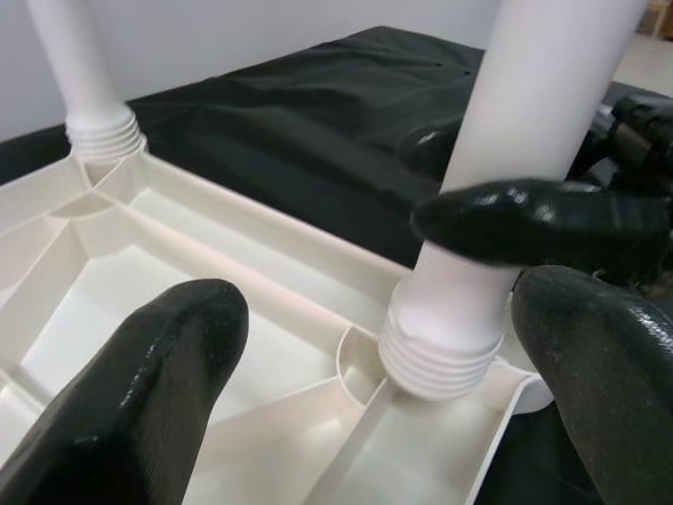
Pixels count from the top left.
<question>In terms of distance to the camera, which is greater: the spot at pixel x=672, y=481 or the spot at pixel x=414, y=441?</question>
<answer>spot at pixel x=414, y=441</answer>
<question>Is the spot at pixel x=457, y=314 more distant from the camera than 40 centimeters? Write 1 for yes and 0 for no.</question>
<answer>0</answer>
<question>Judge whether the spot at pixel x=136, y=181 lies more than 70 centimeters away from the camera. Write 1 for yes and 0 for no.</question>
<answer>0</answer>
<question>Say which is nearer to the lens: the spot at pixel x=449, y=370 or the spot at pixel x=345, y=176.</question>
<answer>spot at pixel x=449, y=370</answer>
